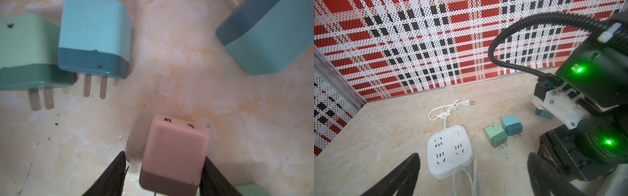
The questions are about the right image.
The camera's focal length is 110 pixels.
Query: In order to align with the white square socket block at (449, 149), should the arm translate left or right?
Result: Left.
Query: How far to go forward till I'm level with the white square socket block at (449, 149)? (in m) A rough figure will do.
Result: Around 0.11 m.
